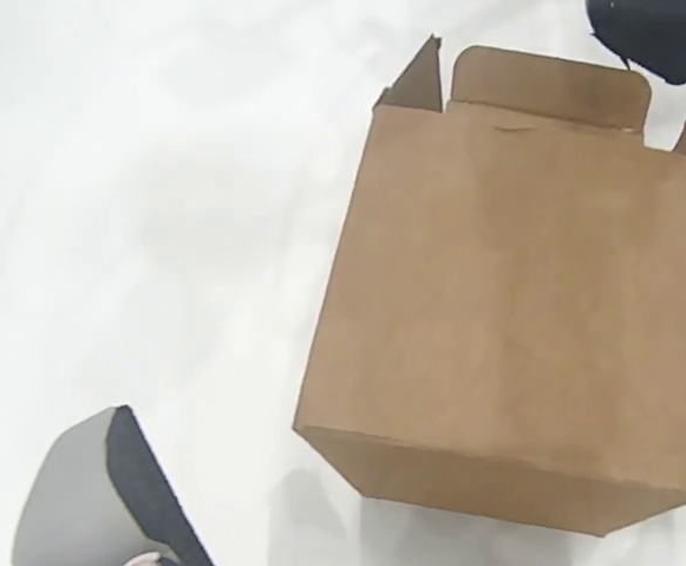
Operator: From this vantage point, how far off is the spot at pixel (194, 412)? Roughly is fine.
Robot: 20cm.
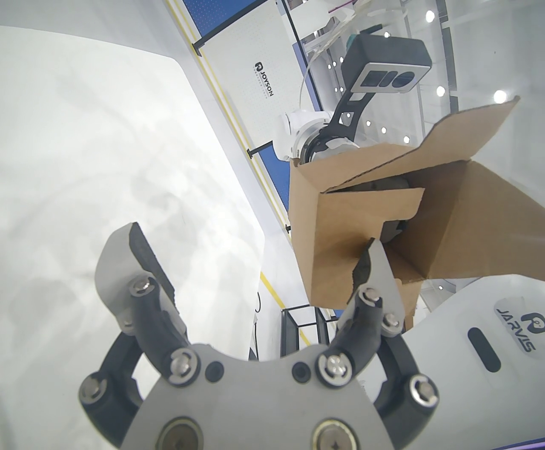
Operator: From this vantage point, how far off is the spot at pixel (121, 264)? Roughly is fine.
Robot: 8cm.
